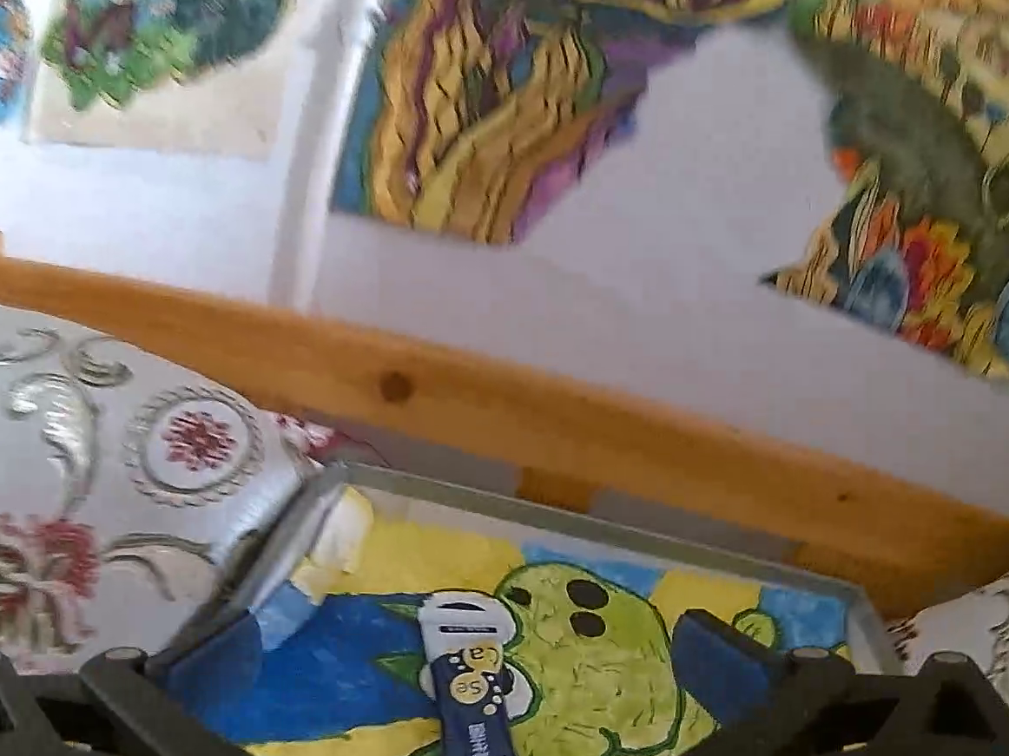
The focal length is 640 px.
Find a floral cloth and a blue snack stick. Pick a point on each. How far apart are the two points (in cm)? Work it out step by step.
Floral cloth: pixel (20, 484), depth ≈ 24.1 cm
Blue snack stick: pixel (469, 680), depth ≈ 29.3 cm
Difference across the image ≈ 22.5 cm
Depth difference = 29.3 − 24.1 = 5.2 cm
Total distance = √(difference across the image² + depth difference²) = √(22.5² + 5.2²) = 23.1 cm
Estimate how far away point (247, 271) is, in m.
0.435
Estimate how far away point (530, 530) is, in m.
0.387
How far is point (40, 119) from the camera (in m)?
0.409
